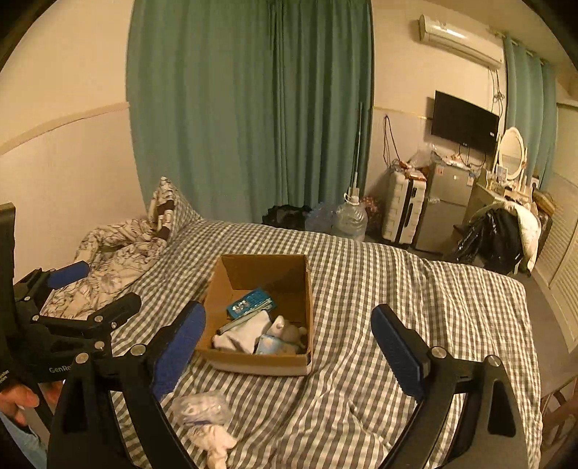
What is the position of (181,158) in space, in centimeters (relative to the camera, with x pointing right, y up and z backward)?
(-54.6, 39.4, -100.7)

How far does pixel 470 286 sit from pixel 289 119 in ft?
6.636

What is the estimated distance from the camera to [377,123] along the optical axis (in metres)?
1.761

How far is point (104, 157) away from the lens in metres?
0.542

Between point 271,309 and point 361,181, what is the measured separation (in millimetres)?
1902

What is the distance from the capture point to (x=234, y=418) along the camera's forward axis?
0.287 metres

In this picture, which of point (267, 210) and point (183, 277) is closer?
point (183, 277)

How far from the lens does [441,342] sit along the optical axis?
0.359 metres

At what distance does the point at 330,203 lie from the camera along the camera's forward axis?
2264mm

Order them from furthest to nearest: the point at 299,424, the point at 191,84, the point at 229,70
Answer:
the point at 229,70, the point at 191,84, the point at 299,424

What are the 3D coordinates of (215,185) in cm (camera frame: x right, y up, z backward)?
(-46.8, 31.8, -137.0)

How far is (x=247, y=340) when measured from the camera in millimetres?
376

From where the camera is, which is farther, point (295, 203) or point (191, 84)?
point (295, 203)

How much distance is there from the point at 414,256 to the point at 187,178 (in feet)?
3.622

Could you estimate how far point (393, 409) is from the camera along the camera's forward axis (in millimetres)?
273

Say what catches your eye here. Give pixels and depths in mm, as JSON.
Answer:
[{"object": "bag", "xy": [202, 407], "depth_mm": 271}]

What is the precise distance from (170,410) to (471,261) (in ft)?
4.973

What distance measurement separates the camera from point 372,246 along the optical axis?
647 mm
